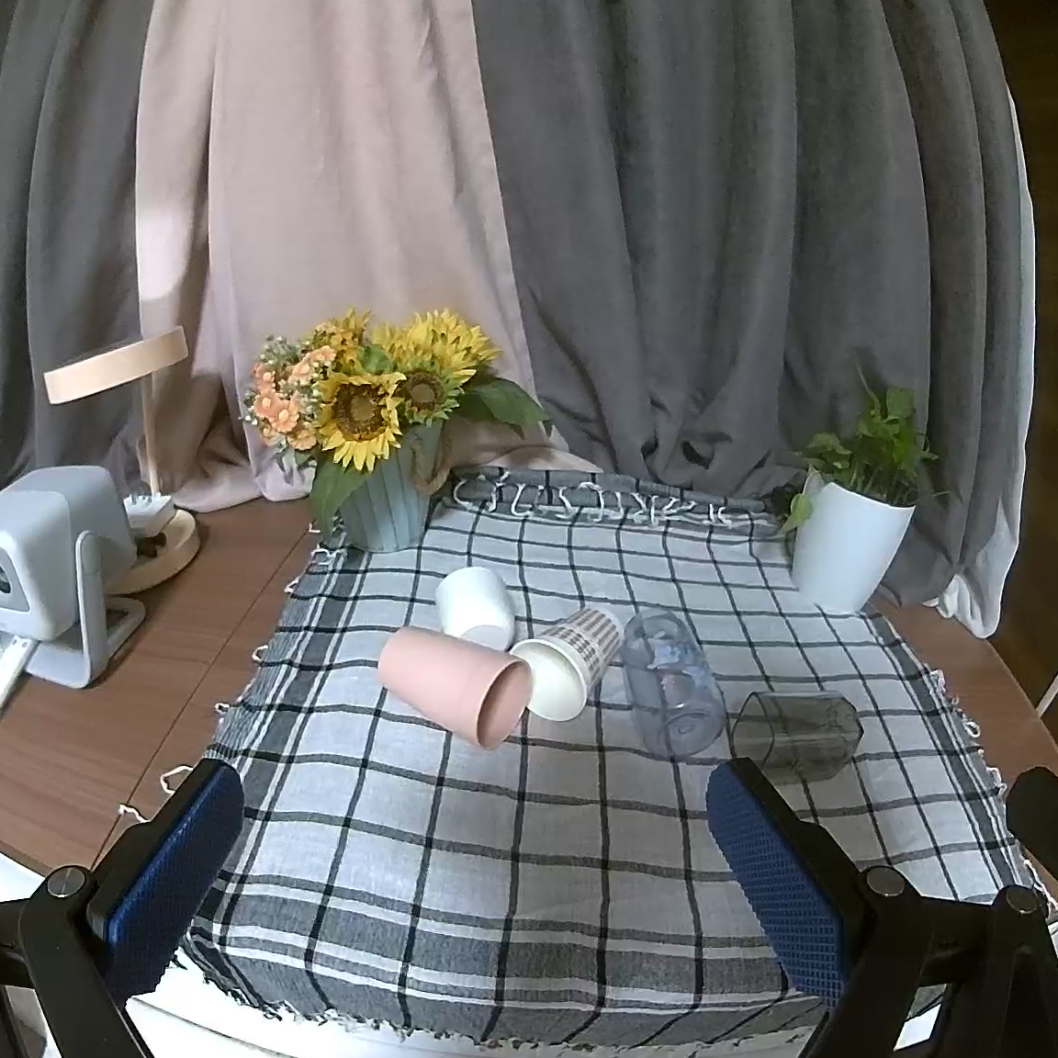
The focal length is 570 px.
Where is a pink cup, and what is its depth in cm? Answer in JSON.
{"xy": [453, 681], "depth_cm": 39.6}
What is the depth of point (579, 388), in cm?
70.1
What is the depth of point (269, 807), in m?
0.367
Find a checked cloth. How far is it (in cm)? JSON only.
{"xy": [481, 850], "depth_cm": 34.8}
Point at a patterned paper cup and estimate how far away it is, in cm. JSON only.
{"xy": [567, 659], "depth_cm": 41.1}
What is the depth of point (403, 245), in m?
0.570
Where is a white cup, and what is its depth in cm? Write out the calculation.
Location: (478, 604)
Endpoints: (436, 592), (514, 615)
Span in pixels = sqrt((514 - 436)^2 + (615 - 592)^2) = 81 px
Actual span: about 7.3 cm
Distance from the camera = focal length * actual span / span in pixels = 570 * 7.3 / 81 = 51.4 cm
